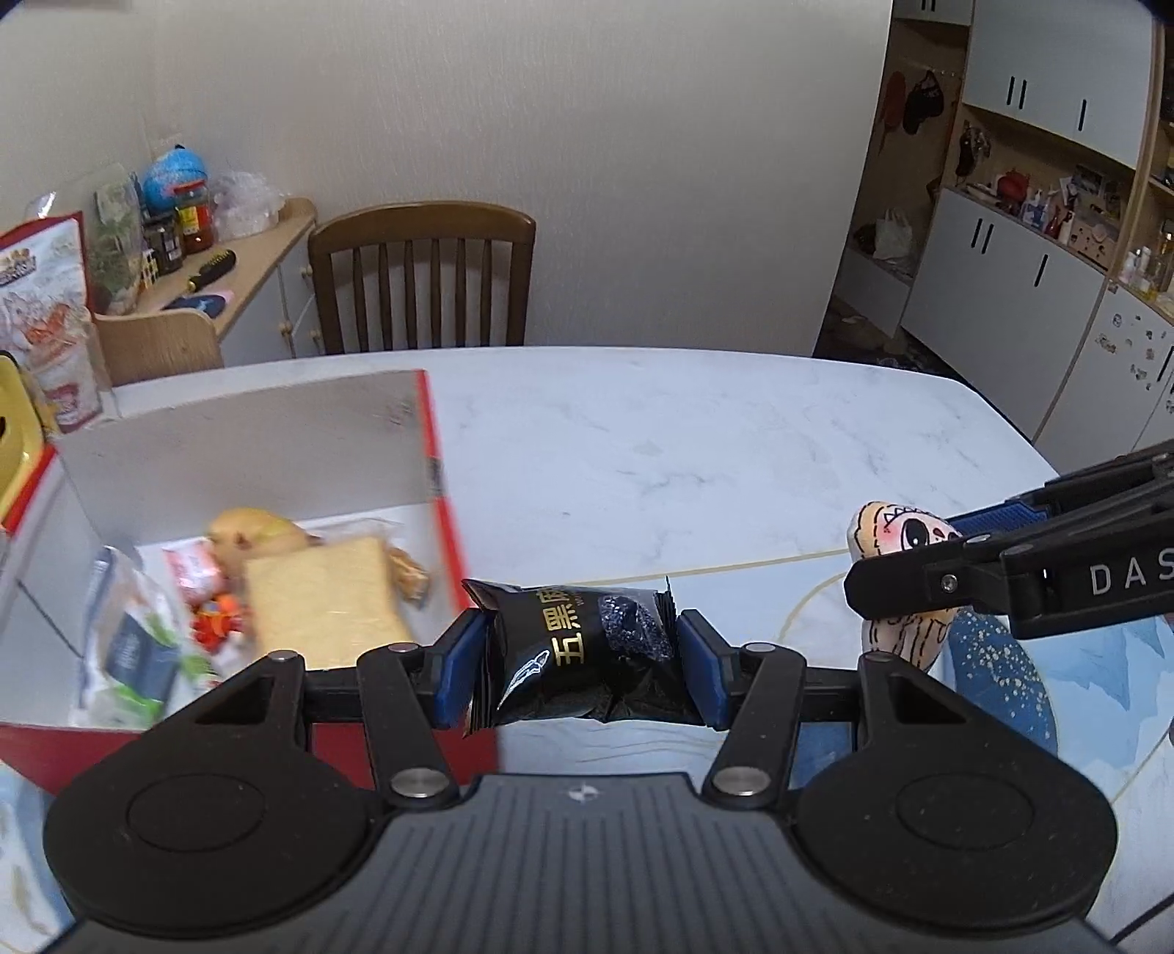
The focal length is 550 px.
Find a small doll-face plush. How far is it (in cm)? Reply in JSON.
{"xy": [882, 528], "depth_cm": 15.5}
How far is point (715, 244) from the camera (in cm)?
119.1
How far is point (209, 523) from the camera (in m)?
0.326
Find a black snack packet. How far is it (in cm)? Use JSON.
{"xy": [569, 650], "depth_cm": 13.1}
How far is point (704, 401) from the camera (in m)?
0.522
